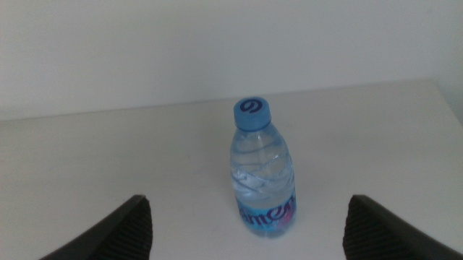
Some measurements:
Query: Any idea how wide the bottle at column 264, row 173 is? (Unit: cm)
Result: 6.0 cm
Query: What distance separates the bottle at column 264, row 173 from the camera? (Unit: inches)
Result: 11.5 in
